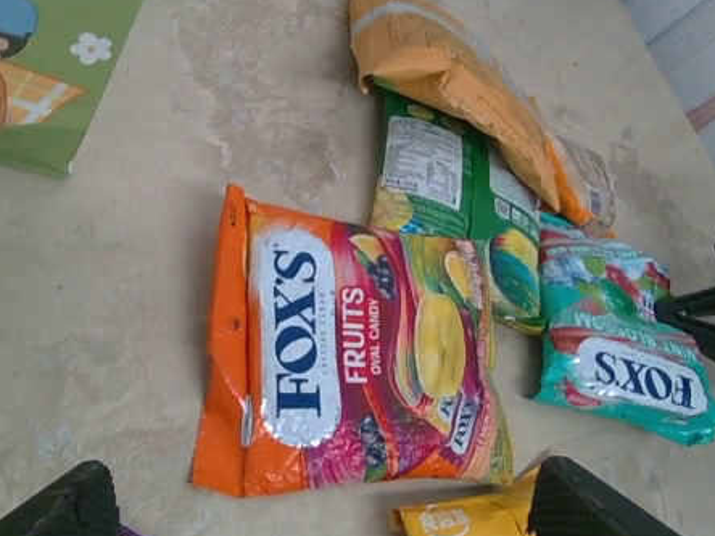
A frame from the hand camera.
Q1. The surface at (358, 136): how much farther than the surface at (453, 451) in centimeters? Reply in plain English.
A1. How much farther the surface at (358, 136) is than the surface at (453, 451) from the camera: 9.8cm.

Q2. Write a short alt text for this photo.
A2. Colourful candy and snack packets lie scattered on a worn beige surface.

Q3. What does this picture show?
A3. It shows an orange bag of Fox's Fruits oval candy on a beige surface, with a teal Fox's bag and other packets around it and dark gripper parts at the edges.

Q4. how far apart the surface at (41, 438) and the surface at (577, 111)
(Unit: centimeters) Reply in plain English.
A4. Between the surface at (41, 438) and the surface at (577, 111), the distance is 52.3cm.

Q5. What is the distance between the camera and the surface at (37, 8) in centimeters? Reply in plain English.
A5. The distance between the lens and the surface at (37, 8) is 18.2cm.

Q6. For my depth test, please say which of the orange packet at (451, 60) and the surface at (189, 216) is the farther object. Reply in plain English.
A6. Looking at the orange packet at (451, 60) and the surface at (189, 216), the one further back is the orange packet at (451, 60).

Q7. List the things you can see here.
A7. Two Fox's candy bags, a green packet, orange and yellow packets, a green illustrated item, black gripper parts

